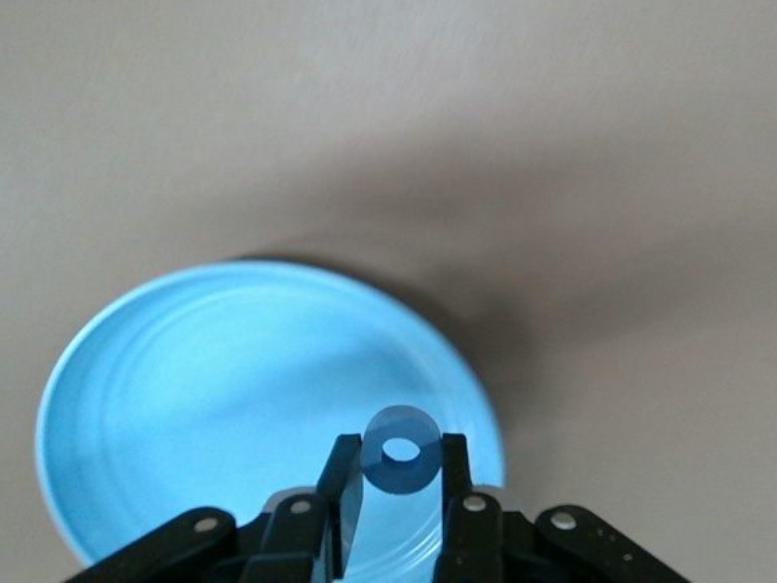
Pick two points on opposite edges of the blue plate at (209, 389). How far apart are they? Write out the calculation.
Actual size ≈ 17.5 cm
Edges: (36, 435), (458, 355)
Size in pixels = √((458 - 36)² + (435 - 355)²) = 430 px
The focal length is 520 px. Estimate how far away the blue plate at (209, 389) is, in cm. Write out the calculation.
Distance from the camera = focal length · actual size / size in pixels = 520 · 17.5 / 430 = 21.2 cm
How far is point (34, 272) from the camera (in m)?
0.216
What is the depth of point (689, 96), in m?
0.198
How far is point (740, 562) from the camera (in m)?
0.263
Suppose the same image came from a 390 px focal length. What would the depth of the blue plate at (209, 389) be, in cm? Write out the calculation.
Distance from the camera = focal length · actual size / size in pixels = 390 · 17.5 / 430 = 15.9 cm
